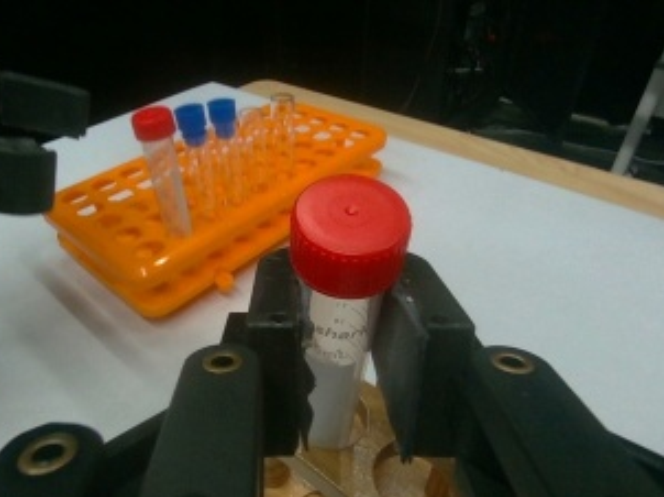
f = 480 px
Can you tell me if the red cap near (348, 223) is right or left of the orange rack near (157, 269) in this shot?
Right
With the camera as the reference point, is the red cap near (348, 223) closer or farther than the orange rack near (157, 269)?
Closer
Would the red cap near (348, 223) be too wide to fit between fingers spread 1.6 inches apart?
No
